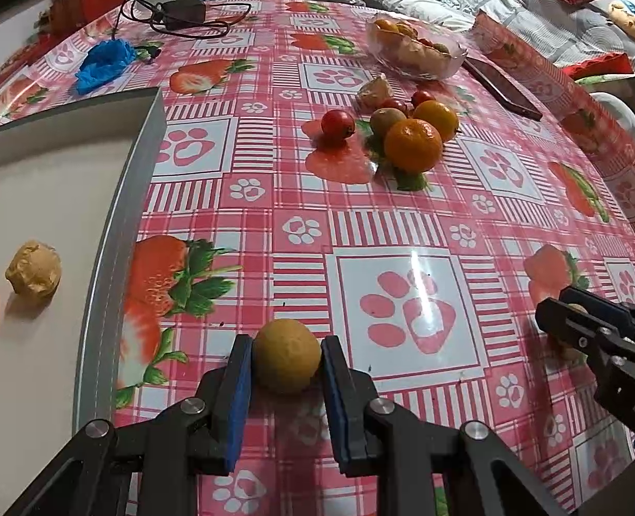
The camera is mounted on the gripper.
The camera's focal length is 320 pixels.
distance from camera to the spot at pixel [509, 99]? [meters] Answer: 0.322 m
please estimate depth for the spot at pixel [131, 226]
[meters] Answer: 0.135 m
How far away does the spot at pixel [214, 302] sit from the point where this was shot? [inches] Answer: 5.2 in
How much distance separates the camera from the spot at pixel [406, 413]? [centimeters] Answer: 7.3 cm
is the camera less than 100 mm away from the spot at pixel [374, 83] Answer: No
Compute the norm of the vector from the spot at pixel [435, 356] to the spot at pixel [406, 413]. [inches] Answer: 2.6 in
